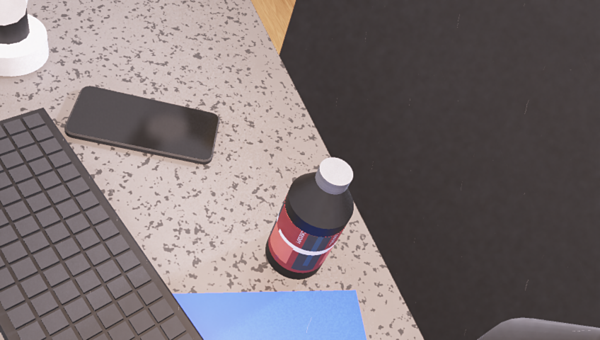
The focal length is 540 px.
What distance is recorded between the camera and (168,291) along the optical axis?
490 millimetres

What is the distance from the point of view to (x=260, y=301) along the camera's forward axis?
52.4 cm

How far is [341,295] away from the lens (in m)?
0.551

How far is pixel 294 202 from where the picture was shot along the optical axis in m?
0.481

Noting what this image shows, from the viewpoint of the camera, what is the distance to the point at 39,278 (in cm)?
46.4

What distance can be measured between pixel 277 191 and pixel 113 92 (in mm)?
222

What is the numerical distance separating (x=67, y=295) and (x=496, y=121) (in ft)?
2.231

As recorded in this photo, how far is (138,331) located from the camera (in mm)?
459

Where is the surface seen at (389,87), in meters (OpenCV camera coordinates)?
(0.183, -0.169, 1.114)

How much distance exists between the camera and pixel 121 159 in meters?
0.584

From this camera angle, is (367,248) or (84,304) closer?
(84,304)

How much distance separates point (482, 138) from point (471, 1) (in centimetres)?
22.4

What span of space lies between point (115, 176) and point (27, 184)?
0.085 metres

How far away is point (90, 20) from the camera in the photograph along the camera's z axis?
703 millimetres

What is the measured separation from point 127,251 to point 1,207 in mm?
122

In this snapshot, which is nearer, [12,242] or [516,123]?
[12,242]

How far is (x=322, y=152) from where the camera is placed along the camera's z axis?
66.9cm

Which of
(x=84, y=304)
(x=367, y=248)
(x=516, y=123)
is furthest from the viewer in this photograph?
(x=516, y=123)

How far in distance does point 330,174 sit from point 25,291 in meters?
0.273

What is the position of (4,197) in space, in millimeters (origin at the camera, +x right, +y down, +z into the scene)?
(-272, 26, 500)

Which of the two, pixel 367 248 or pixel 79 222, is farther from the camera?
pixel 367 248

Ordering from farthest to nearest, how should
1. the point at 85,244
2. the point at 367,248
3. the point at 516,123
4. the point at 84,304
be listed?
the point at 516,123
the point at 367,248
the point at 85,244
the point at 84,304

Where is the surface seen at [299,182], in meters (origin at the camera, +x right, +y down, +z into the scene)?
(0.000, 0.011, 0.489)
